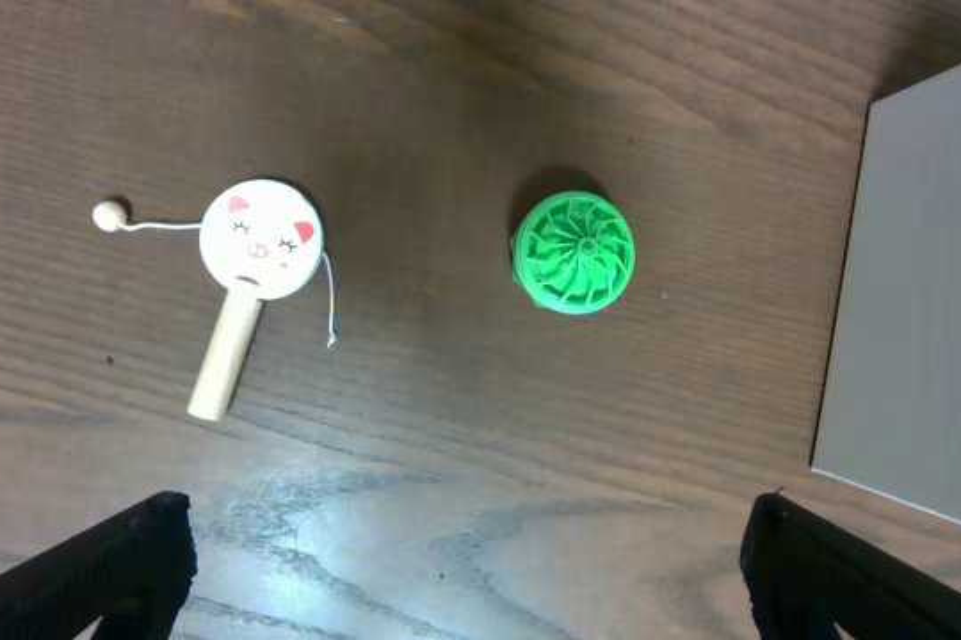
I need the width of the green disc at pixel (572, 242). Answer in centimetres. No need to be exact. 5 centimetres
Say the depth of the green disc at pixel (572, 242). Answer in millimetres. 239 millimetres
